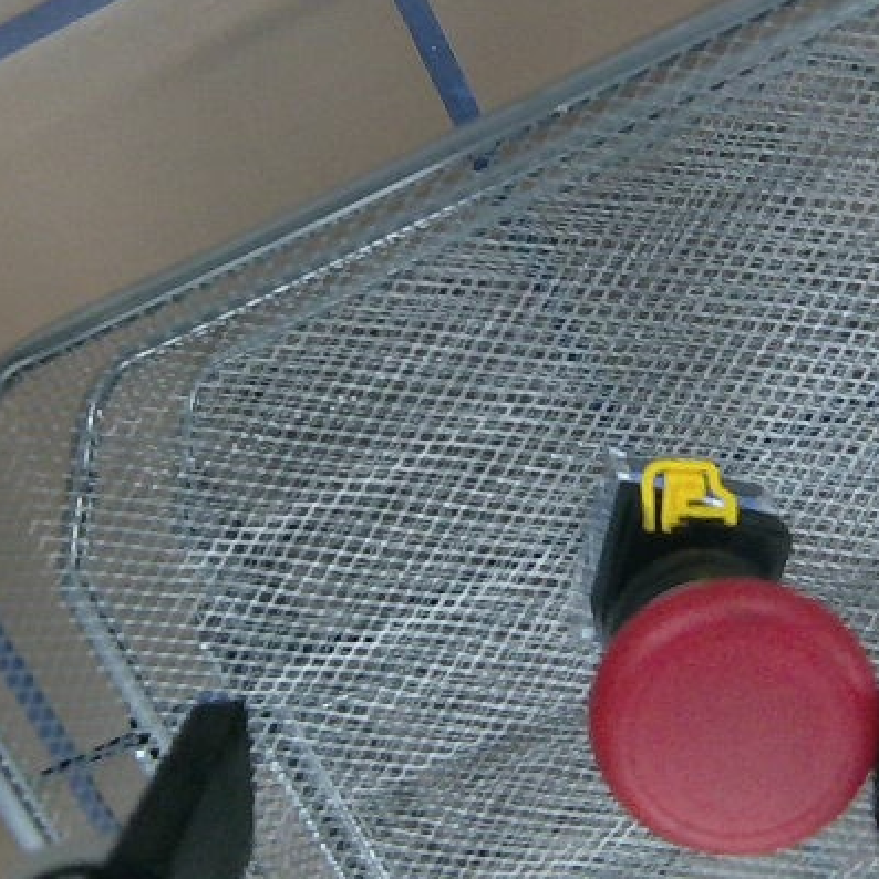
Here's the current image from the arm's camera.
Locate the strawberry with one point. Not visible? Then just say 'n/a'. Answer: n/a
Find the depth of the button at (731, 714). Not visible? Then just say 'n/a'. Answer: Its depth is about 5.5 inches.
